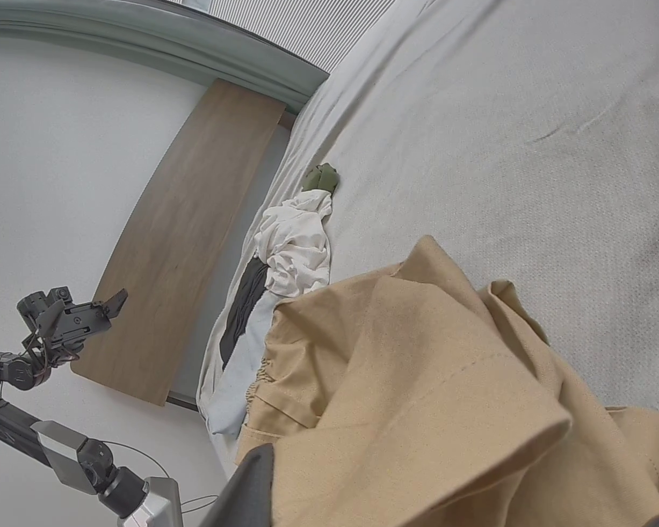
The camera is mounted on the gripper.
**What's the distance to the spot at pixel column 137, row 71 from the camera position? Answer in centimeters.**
110.5 centimeters

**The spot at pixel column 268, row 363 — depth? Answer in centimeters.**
30.6 centimeters

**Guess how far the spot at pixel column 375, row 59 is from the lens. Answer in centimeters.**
64.2 centimeters

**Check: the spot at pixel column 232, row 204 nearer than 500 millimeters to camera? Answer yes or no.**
no

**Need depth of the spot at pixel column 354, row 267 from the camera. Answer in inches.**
14.0 inches

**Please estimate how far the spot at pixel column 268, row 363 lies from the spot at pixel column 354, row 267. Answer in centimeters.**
15.9 centimeters

